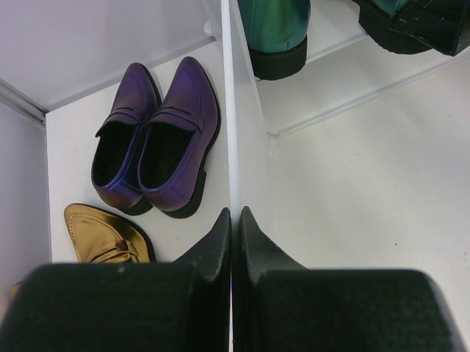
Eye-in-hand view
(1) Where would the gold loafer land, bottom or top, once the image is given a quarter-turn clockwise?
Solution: top
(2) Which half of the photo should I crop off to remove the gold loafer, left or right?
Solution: left
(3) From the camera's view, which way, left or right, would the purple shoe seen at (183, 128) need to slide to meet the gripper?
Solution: right
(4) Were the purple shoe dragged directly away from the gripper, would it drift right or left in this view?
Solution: left
